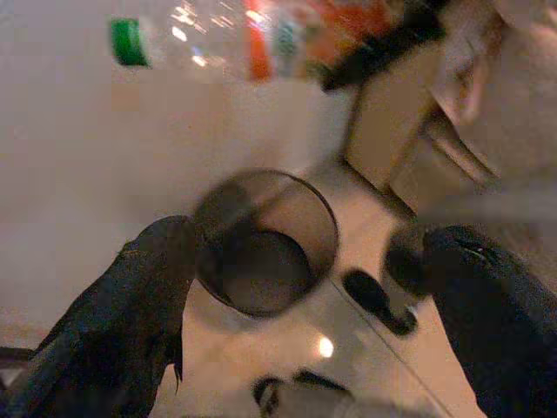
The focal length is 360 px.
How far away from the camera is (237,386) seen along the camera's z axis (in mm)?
700

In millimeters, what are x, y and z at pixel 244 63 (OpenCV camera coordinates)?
(-22, -90, 215)

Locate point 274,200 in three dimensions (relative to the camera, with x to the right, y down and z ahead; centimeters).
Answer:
(-1.4, -2.1, 76.2)

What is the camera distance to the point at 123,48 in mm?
208

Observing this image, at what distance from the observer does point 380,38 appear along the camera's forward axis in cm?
20.0

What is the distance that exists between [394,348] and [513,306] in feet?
2.580

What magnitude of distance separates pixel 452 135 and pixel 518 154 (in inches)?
4.69

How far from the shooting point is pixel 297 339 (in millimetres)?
738

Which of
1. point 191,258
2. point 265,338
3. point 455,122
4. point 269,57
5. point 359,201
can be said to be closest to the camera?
point 191,258

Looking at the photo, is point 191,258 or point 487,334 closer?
point 487,334

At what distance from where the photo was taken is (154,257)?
0.073 meters

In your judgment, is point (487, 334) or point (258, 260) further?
point (258, 260)

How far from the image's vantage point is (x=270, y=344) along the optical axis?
731 mm

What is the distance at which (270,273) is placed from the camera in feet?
2.586

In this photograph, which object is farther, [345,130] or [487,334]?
[345,130]

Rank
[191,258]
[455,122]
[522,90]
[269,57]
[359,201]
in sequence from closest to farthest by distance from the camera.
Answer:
[191,258] → [269,57] → [522,90] → [455,122] → [359,201]

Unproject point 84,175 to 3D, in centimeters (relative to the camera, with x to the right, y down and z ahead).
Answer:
(-23.1, -4.2, 41.7)

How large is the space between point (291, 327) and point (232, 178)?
337 mm

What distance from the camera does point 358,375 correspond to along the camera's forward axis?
2.357 ft

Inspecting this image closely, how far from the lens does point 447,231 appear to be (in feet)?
0.298

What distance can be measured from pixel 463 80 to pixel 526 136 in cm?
12.8

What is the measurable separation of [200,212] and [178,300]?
574 mm

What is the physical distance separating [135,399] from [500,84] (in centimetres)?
62.5
